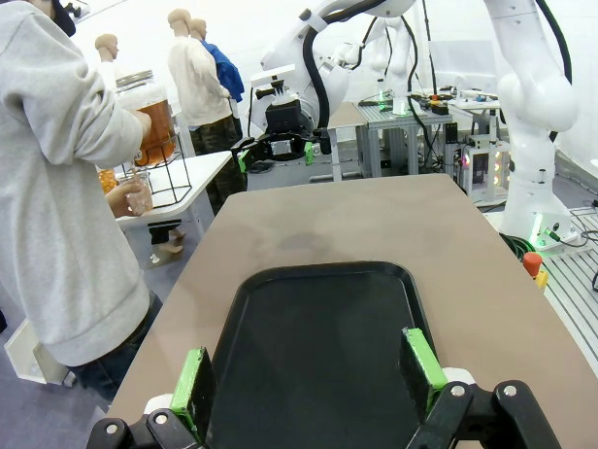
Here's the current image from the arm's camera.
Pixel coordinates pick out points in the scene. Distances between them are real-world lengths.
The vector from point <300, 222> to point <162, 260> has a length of 2.01 m.
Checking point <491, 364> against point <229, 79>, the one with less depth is point <491, 364>.
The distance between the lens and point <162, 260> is 2.45 m.
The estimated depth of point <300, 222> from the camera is 0.73 m.
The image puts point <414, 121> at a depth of 2.09 m.
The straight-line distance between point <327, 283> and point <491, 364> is 0.27 m.
